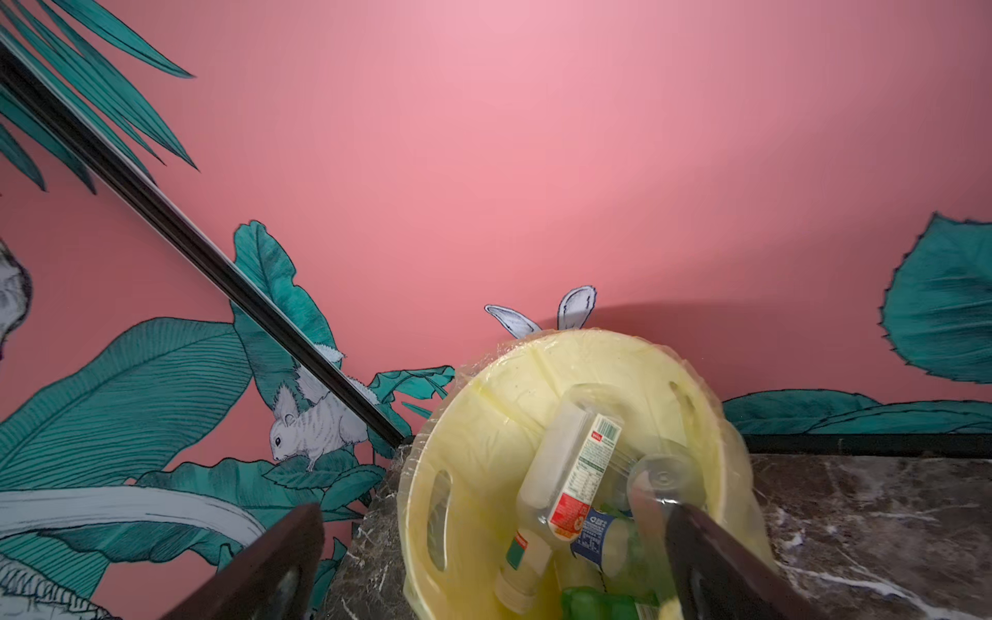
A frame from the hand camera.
If the gripper moves 0.09 meters in the direction it points, is it still short of the bottle at 576,446, or not?
=> yes
Right or left: which way to slide the gripper toward the bottle at 576,446?
=> Easy: right.
